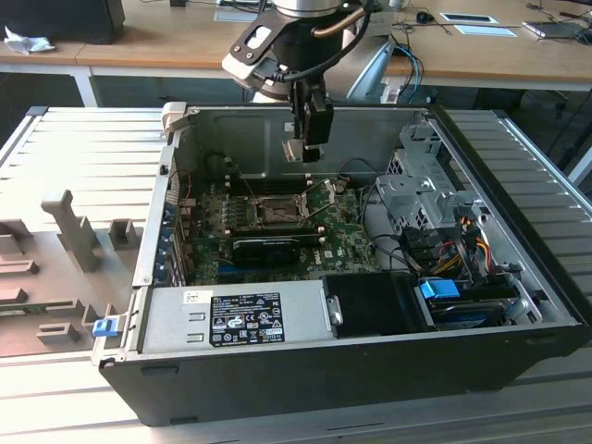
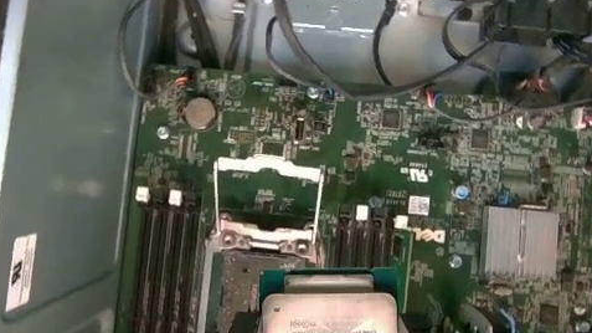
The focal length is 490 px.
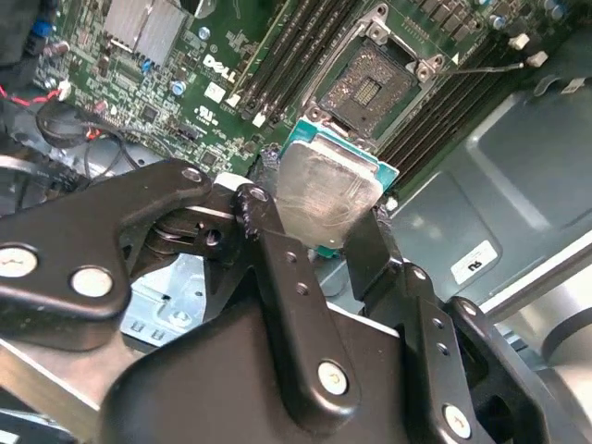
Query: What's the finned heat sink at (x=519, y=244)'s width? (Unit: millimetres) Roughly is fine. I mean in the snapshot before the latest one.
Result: 47 millimeters.
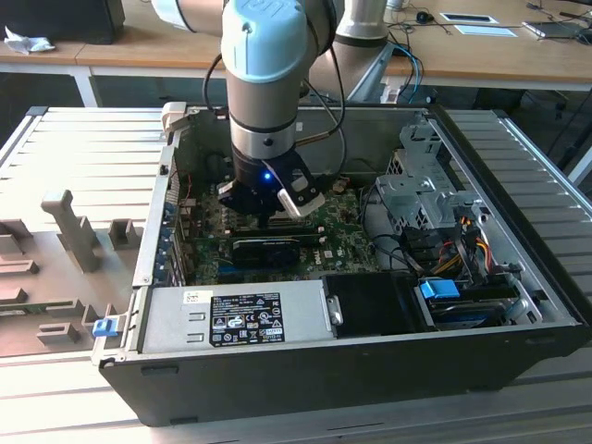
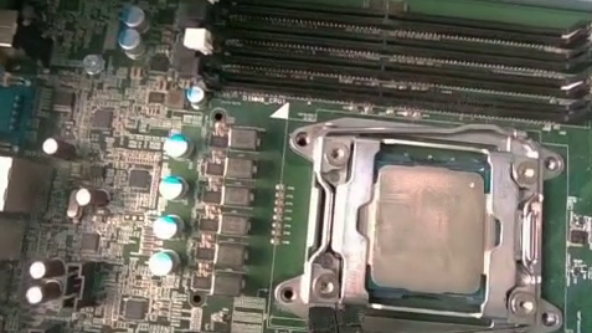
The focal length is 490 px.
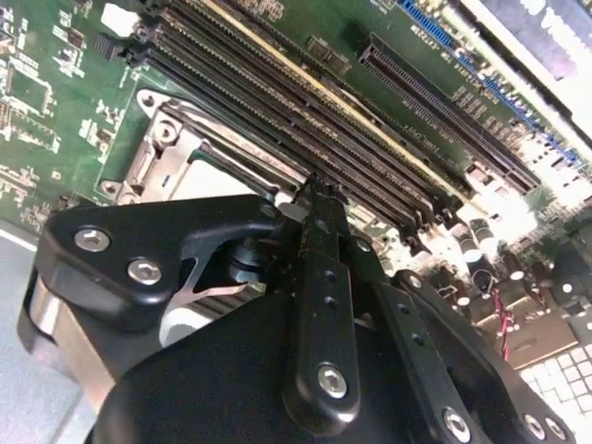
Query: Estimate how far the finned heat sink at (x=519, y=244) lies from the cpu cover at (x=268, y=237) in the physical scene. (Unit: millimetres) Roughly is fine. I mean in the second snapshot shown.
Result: 154 millimeters.
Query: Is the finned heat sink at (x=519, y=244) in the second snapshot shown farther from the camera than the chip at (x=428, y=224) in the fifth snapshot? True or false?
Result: True.
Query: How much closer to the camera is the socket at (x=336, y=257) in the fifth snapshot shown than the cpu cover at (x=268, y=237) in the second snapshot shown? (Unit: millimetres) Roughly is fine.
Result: 130 millimeters.
